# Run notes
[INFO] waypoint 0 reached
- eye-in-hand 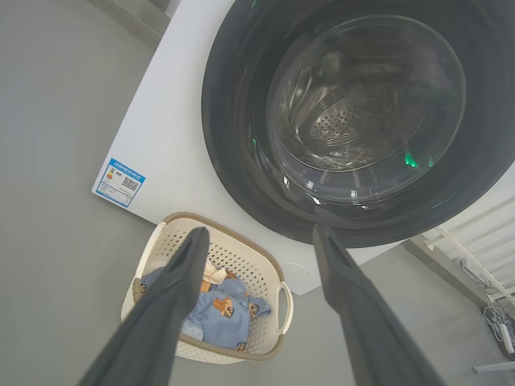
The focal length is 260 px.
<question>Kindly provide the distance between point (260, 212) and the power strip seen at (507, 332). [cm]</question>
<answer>247.1 centimeters</answer>
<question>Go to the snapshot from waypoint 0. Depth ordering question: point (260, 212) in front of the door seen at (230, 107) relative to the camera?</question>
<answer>No</answer>
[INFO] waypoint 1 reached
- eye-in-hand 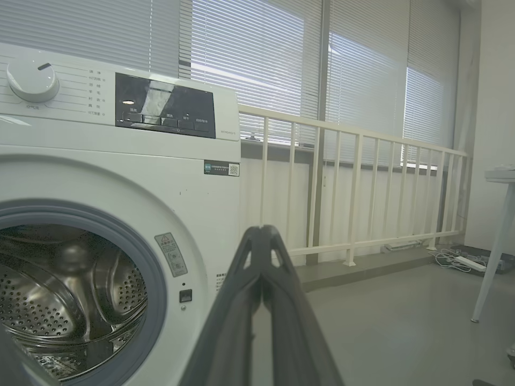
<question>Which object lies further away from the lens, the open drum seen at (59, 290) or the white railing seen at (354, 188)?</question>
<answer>The white railing</answer>
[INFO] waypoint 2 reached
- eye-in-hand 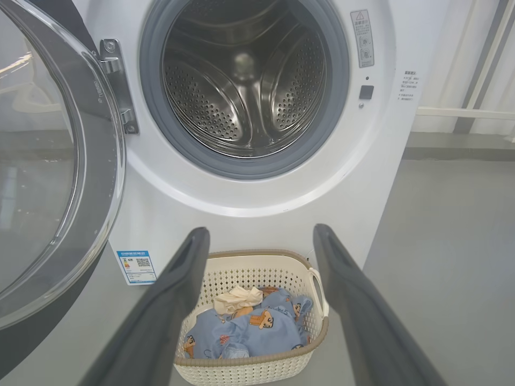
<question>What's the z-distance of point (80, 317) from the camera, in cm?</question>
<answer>57.9 centimeters</answer>
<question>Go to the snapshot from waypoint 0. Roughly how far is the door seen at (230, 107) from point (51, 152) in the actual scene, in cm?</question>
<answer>43.0 centimeters</answer>
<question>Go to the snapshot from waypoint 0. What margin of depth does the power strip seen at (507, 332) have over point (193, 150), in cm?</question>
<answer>138.7 centimeters</answer>
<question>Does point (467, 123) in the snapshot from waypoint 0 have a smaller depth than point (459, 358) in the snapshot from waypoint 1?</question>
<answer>Yes</answer>
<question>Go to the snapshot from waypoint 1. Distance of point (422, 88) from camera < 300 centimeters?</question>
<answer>Yes</answer>
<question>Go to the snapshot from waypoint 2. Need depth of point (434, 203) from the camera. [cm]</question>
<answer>98.0 centimeters</answer>
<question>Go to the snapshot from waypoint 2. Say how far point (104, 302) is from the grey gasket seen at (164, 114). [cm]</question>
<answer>45.5 centimeters</answer>
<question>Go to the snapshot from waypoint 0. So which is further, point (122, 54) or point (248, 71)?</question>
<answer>Point (122, 54)</answer>
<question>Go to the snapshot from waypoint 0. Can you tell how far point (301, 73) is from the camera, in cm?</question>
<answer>38.9 centimeters</answer>
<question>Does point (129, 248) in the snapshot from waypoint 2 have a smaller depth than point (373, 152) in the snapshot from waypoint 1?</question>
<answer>Yes</answer>
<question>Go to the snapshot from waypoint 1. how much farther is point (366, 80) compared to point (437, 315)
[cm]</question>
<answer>50.5 centimeters</answer>
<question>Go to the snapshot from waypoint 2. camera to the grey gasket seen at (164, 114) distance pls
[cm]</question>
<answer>43.1 centimeters</answer>
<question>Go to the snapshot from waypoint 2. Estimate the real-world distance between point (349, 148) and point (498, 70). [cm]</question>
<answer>134.9 centimeters</answer>
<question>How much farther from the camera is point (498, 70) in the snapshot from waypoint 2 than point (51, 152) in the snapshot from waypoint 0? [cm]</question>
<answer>65.6 centimeters</answer>
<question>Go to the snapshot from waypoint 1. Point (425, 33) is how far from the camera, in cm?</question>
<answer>203.6 centimeters</answer>
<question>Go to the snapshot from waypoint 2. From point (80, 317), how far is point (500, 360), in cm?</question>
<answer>86.3 centimeters</answer>
